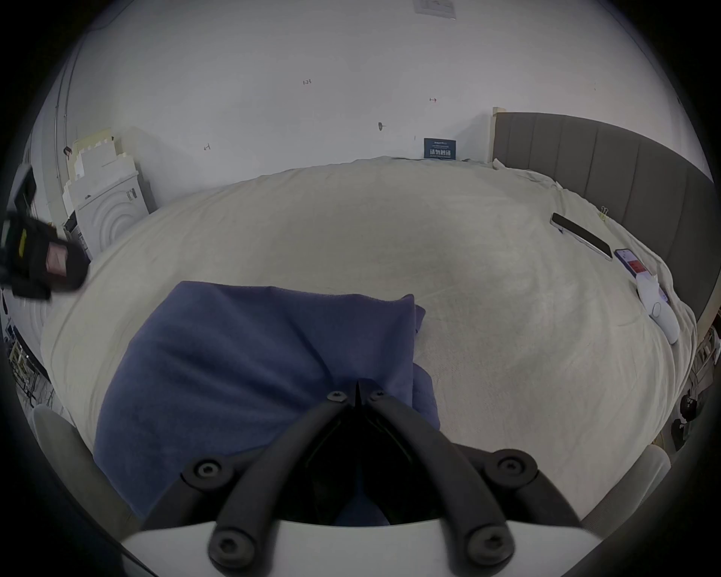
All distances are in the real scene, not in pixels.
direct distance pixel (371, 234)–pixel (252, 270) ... 15.6cm
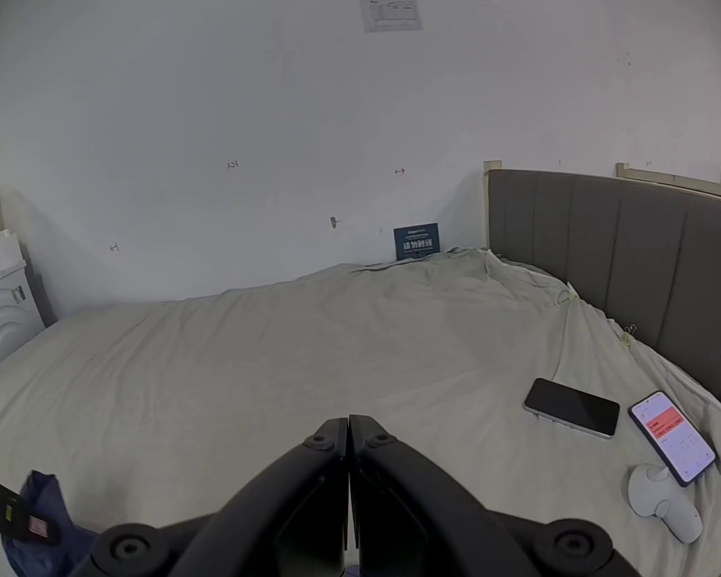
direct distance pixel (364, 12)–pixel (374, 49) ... 16.8cm
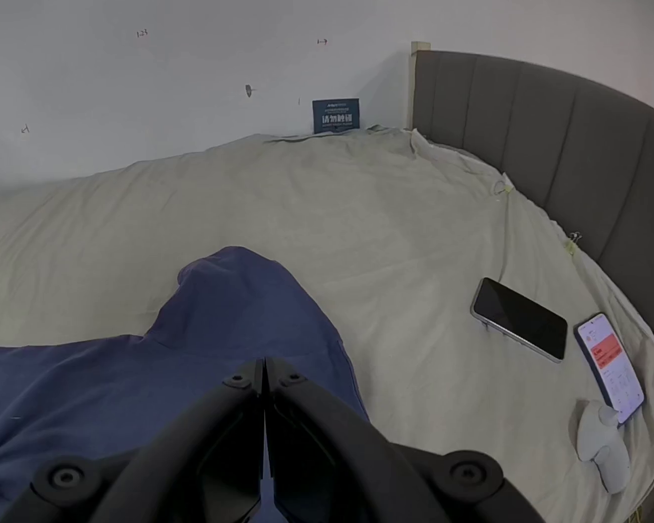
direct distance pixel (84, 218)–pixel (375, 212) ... 65.7cm
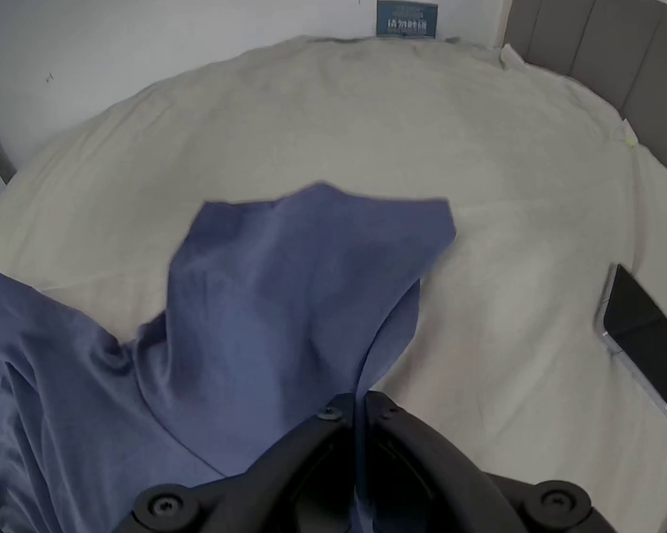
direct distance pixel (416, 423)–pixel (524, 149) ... 25.8cm
